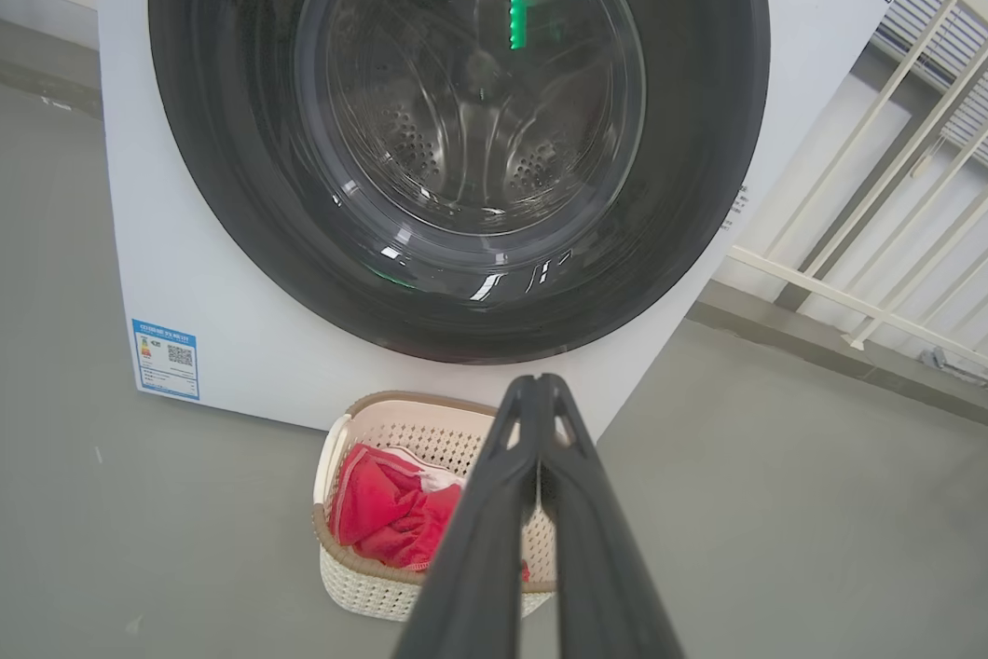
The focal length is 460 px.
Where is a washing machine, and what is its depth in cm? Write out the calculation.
Location: (444, 175)
Edge pixels: (113, 212), (755, 212)
Apparent size = 755 − 113 = 642 px
Real size ≈ 64.1 cm
Depth = focal length × real size / apparent size = 460 × 64.1 / 642 = 45.9 cm
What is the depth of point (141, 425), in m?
0.55
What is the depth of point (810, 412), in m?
1.34
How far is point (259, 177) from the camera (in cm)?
38.8
